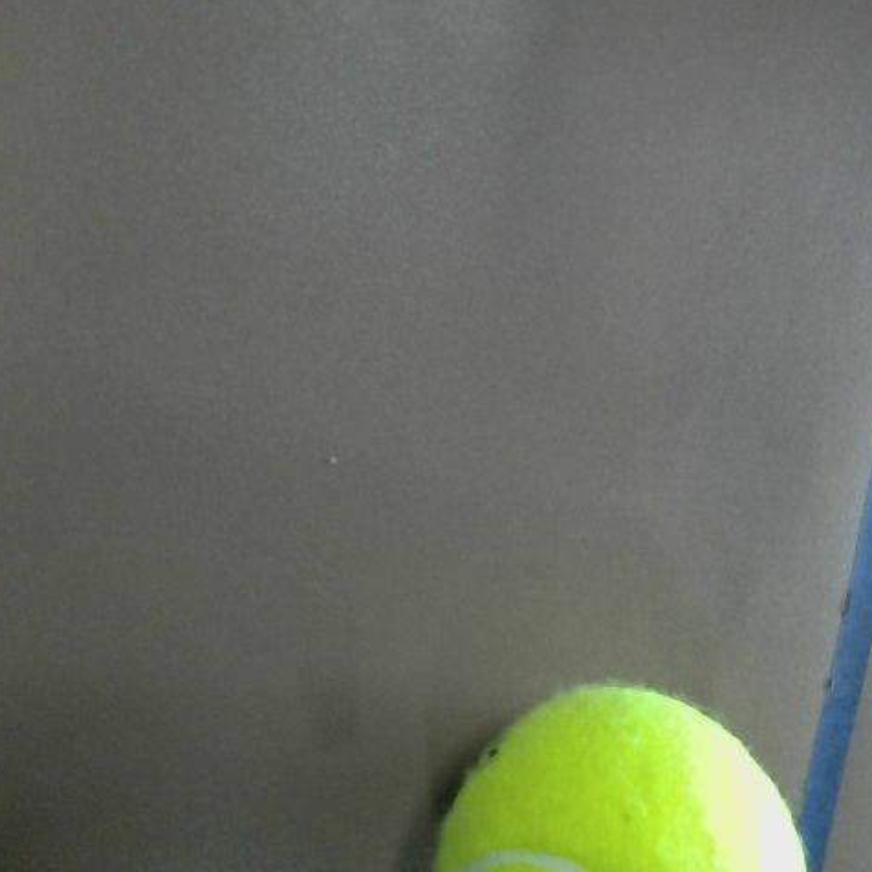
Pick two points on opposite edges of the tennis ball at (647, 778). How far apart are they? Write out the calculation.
True size: about 5.5 cm
Edges: (468, 778), (768, 778)
Size in the image = 768 - 468 = 300 px
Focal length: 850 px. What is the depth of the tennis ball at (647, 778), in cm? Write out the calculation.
Distance from the camera = focal length * true size / size in the image = 850 * 5.5 / 300 = 15.6 cm
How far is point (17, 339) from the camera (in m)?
0.162
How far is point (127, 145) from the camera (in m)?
0.168
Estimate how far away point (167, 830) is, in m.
0.170
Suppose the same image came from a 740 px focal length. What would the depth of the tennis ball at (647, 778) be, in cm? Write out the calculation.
Distance from the camera = focal length * true size / size in the image = 740 * 5.5 / 300 = 13.6 cm
